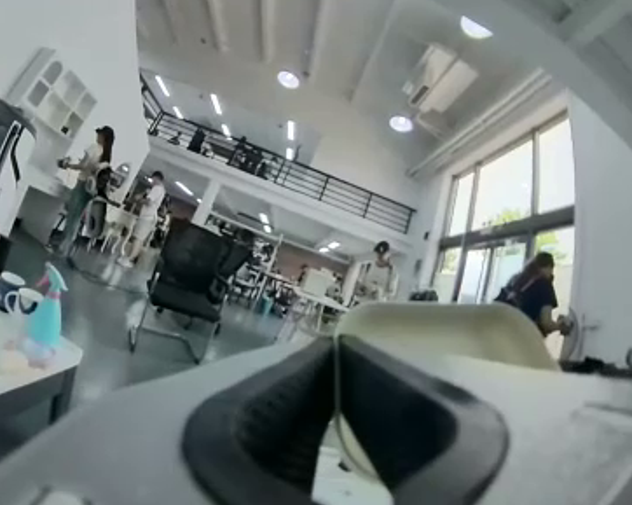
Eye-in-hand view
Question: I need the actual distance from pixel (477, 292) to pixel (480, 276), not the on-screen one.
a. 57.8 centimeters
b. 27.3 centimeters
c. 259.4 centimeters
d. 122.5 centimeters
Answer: b

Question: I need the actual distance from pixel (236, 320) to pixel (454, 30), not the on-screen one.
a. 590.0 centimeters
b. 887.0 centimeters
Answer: a

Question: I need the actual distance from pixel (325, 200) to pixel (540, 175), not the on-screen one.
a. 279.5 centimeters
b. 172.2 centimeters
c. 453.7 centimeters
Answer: c

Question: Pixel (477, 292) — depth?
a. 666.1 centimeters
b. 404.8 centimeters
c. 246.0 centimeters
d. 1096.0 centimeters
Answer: b

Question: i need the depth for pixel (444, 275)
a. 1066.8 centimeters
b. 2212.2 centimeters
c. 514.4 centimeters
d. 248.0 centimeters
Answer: c

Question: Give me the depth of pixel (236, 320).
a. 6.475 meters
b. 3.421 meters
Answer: b

